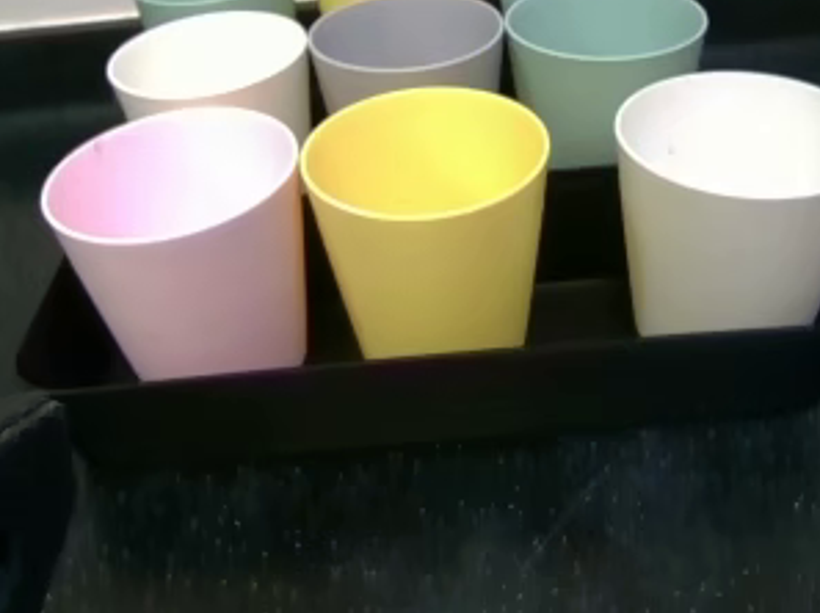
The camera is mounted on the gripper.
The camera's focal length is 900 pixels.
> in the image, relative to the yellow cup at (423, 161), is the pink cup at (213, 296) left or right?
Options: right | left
left
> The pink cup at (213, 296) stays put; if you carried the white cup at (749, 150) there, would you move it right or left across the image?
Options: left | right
left
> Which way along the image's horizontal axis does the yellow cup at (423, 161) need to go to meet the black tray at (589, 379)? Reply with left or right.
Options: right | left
right
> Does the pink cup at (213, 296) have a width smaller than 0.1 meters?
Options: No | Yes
Yes
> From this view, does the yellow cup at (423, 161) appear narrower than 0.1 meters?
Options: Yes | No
Yes
